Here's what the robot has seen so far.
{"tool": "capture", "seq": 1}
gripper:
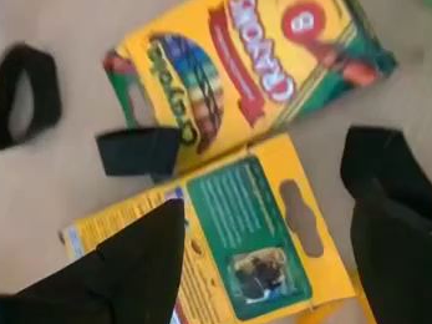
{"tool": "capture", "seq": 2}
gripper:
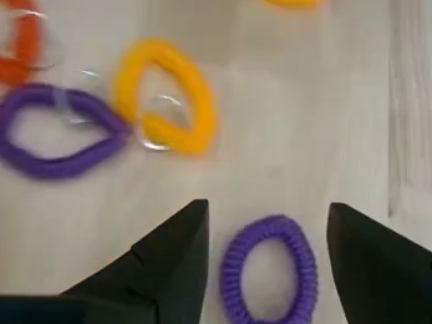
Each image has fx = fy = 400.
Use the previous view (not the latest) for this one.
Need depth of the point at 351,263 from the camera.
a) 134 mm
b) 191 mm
b
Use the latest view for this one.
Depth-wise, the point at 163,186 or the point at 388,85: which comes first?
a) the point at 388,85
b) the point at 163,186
b
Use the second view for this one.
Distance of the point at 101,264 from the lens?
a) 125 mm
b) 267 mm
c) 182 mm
c
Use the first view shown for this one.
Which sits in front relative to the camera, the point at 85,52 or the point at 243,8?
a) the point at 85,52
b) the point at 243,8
b
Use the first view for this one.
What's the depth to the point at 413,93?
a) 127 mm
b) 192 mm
b
